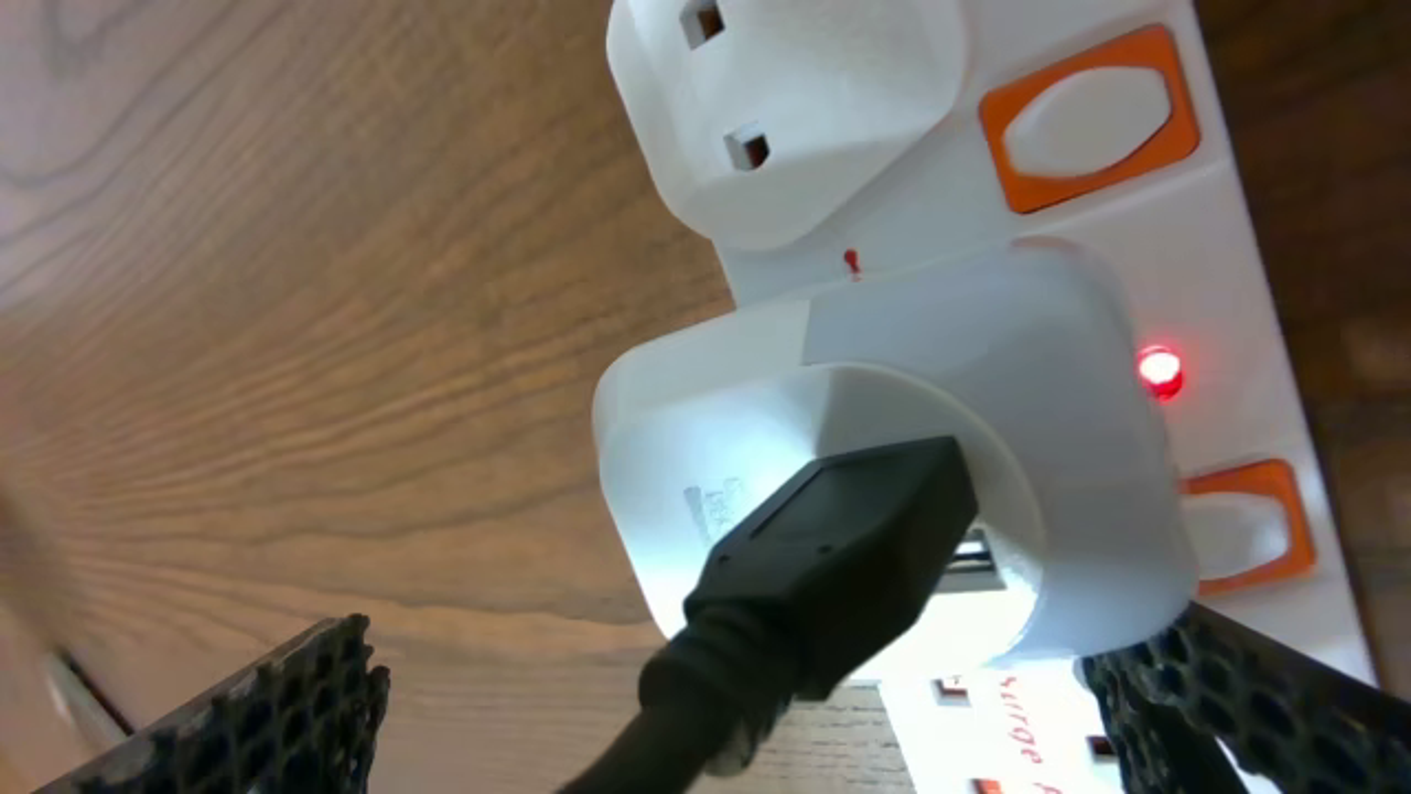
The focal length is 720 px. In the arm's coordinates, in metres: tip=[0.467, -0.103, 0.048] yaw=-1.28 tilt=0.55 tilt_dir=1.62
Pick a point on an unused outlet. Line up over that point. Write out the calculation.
Unused outlet: at (746, 142)
Going straight down, the gripper lands at: (845, 496)
Gap right in the picture ≈ -0.006 m
Gap up in the picture ≈ 0.066 m
Picture right, in the arm's axes = (cos(yaw), sin(yaw)) = (cos(-1.28), sin(-1.28)) = (0.287, -0.958)
Picture up, in the arm's axes = (-sin(yaw), cos(yaw)) = (0.958, 0.287)
Move = gap right × picture right + gap up × picture up = -0.006 × (0.287, -0.958) + 0.066 × (0.958, 0.287) = (0.062, 0.025) m
Target = tip + move = (0.467, -0.103) + (0.062, 0.025) = (0.529, -0.078) m
Length of the move = √(0.062² + 0.025²) = 0.067 m
Lined up before the move (within 0.02 m)? 0.067 ≥ 0.02, so no
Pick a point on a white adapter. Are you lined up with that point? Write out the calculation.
White adapter: at (973, 351)
Going straight down, the gripper lands at: (845, 496)
Gap right in the picture ≈ 0.030 m
Gap up in the picture ≈ 0.045 m
Picture right, in the arm's axes = (cos(yaw), sin(yaw)) = (cos(-1.28), sin(-1.28)) = (0.287, -0.958)
Picture up, in the arm's axes = (-sin(yaw), cos(yaw)) = (0.958, 0.287)
Move = gap right × picture right + gap up × picture up = 0.030 × (0.287, -0.958) + 0.045 × (0.958, 0.287) = (0.052, -0.016) m
Target = tip + move = (0.467, -0.103) + (0.052, -0.016) = (0.519, -0.119) m
Length of the move = √(0.052² + (-0.016)²) = 0.054 m
Lined up (within 0.02 m)? 0.054 ≥ 0.02, so no
